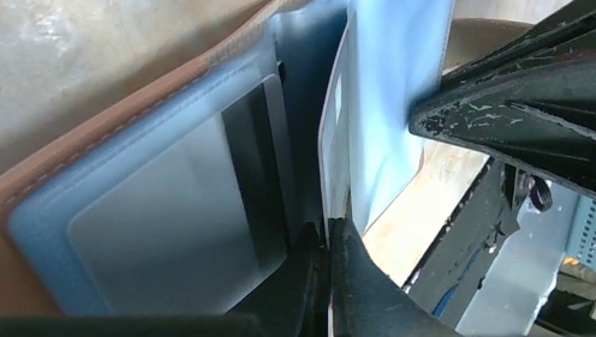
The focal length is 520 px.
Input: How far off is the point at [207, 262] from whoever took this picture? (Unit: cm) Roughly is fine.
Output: Somewhere near 12 centimetres.
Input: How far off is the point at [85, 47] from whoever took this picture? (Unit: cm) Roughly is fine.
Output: Somewhere near 9 centimetres.
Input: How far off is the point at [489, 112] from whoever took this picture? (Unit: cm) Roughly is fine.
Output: Somewhere near 17 centimetres.
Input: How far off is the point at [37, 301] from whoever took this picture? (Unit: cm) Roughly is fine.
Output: Somewhere near 10 centimetres.
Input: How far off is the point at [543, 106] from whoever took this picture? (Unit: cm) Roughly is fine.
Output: Somewhere near 17 centimetres.
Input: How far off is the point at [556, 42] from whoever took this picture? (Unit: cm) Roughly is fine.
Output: Somewhere near 16 centimetres.
